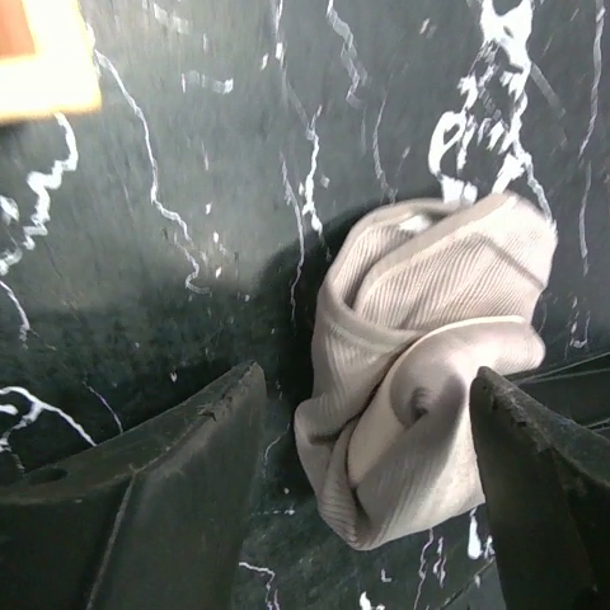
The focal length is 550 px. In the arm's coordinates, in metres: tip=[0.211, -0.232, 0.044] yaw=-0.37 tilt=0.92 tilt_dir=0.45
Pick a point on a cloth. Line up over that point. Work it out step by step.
Cloth: pixel (437, 273)
Going straight down, the gripper lands at: (342, 365)
Offset right in the image ≈ 0.035 m
Offset up in the image ≈ 0.022 m
Image right, in the arm's axes = (cos(yaw), sin(yaw)) = (cos(-0.37), sin(-0.37)) = (0.932, -0.362)
Image up, in the arm's axes = (-sin(yaw), cos(yaw)) = (0.362, 0.932)
Move = offset right * image right + offset up * image up = 0.035 * (0.932, -0.362) + 0.022 * (0.362, 0.932) = (0.041, 0.008) m
Goal = tip + move = (0.211, -0.232) + (0.041, 0.008) = (0.252, -0.224) m
Distance to move = sqrt(0.041^2 + 0.008^2) = 0.042 m
Already lined up (within 0.02 m)? 0.042 >= 0.02, so no
